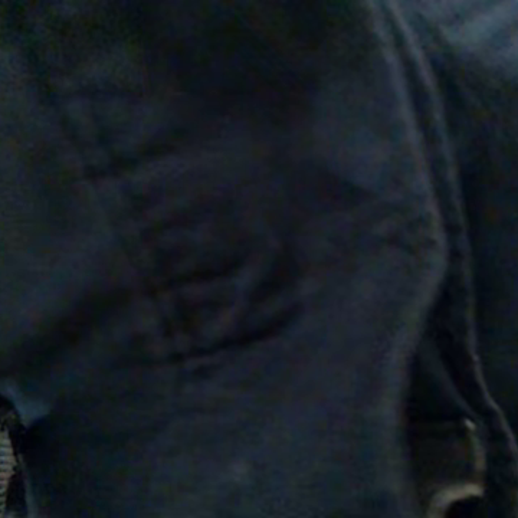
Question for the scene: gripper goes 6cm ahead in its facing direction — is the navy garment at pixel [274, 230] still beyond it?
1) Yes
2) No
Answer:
2
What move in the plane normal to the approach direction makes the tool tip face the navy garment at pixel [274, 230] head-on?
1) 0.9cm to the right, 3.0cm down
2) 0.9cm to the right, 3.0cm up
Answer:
2
